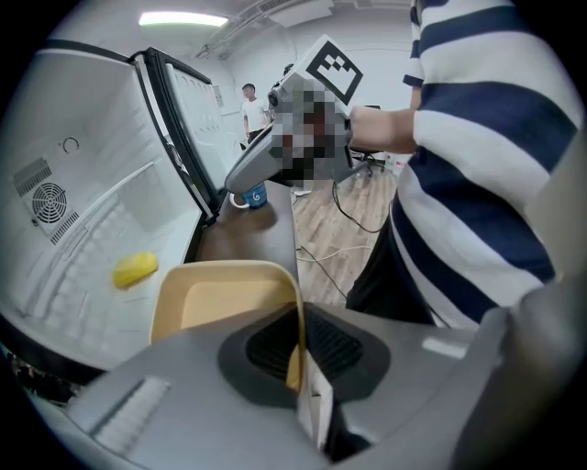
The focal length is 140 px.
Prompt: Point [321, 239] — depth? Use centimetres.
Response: 135.7 cm.

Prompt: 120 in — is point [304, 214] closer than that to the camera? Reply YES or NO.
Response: YES.

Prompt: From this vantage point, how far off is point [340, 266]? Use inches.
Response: 44.7 in.

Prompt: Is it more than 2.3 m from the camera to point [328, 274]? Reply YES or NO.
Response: NO.

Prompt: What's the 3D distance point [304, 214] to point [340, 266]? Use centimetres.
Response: 77.4 cm.

